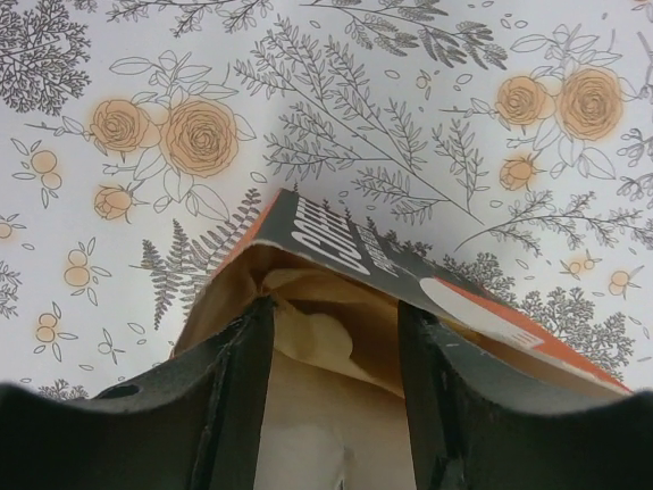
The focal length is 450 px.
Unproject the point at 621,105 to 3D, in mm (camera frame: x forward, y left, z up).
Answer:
(246, -167, 79)

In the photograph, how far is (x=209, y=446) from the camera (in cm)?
7.8

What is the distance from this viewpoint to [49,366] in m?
0.245

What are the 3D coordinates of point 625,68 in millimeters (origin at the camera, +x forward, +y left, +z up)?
(243, -168, 99)

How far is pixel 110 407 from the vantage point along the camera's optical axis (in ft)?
0.200

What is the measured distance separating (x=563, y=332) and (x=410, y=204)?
0.123m

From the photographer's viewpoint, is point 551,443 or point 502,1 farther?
point 502,1

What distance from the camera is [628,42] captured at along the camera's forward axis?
0.792 ft

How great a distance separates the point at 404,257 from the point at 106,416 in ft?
0.626

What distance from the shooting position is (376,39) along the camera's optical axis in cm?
23.4

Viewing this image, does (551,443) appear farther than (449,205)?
No

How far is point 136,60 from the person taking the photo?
8.98 inches

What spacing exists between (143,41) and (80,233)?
10.4cm

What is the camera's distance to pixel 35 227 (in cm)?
23.5

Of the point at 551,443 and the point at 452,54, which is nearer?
the point at 551,443

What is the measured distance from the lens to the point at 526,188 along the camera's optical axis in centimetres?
24.8
